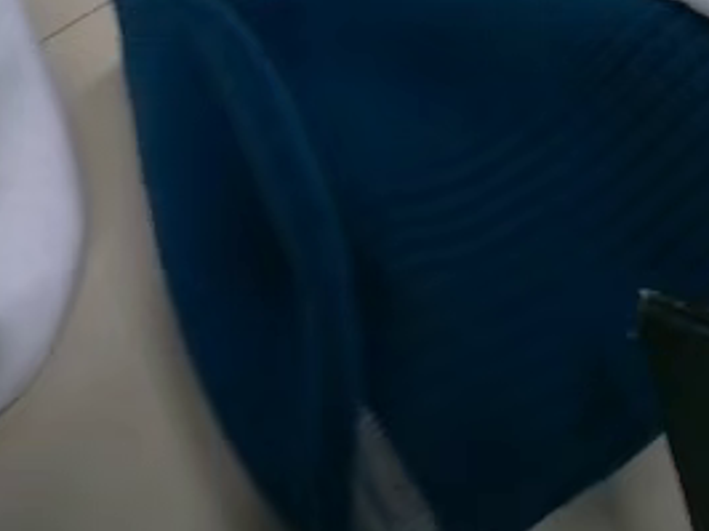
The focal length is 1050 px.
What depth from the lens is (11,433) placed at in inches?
4.43

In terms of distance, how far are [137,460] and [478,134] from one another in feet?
0.187

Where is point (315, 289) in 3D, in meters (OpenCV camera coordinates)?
(-0.004, 0.002, 0.103)

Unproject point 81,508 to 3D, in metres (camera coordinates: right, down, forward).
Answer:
(-0.029, 0.025, 0.109)

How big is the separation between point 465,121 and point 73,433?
2.39 inches

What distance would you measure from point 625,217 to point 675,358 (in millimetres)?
32

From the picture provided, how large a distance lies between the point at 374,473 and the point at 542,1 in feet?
0.230

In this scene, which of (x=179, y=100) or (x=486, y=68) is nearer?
(x=179, y=100)

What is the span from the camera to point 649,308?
4.10 inches

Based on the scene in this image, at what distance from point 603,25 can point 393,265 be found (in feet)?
0.151

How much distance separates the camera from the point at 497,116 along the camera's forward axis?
0.441 feet

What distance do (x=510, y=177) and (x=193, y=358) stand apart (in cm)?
4.5

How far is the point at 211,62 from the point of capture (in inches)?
4.40

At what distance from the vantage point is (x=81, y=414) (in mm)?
114

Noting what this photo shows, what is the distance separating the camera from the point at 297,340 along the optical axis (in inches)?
4.16

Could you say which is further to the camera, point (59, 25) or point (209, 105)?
point (59, 25)

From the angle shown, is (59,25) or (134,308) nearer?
(134,308)

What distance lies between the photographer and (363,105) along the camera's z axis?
0.443 feet

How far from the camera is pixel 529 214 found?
0.417 feet

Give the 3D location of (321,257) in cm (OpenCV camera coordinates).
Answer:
(-0.4, -0.1, 10.4)

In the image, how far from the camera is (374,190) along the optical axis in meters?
0.126
